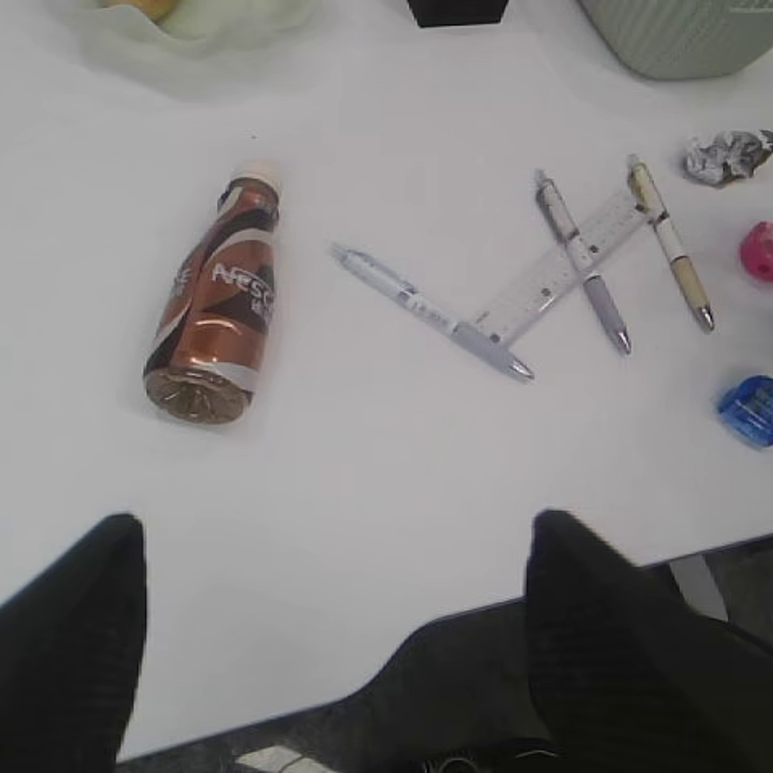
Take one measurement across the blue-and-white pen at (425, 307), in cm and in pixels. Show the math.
Actual span ~ 15.1 cm
Edge pixels: (332, 245), (532, 379)
Apparent span = sqrt((532 - 332)**2 + (379 - 245)**2) = 241 px
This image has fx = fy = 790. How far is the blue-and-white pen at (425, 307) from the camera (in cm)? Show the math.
Depth = focal length * actual span / apparent span = 790 * 15.1 / 241 = 49.5 cm
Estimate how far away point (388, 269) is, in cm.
50.1
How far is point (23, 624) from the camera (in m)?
0.086
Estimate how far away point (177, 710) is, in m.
0.372
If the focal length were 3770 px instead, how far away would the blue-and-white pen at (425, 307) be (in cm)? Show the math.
Depth = focal length * actual span / apparent span = 3770 * 15.1 / 241 = 236.2 cm
